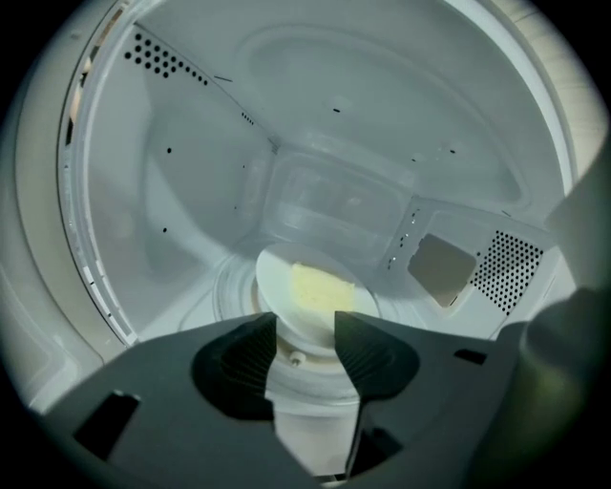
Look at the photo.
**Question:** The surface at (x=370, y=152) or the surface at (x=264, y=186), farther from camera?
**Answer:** surface at (x=264, y=186)

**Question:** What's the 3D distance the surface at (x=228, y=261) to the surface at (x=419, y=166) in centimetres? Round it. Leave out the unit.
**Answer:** 28

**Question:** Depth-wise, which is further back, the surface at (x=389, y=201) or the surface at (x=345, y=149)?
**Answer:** surface at (x=389, y=201)

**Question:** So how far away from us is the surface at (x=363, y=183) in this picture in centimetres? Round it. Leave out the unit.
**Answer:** 24

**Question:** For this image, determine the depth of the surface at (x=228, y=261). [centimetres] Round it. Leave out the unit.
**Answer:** 17

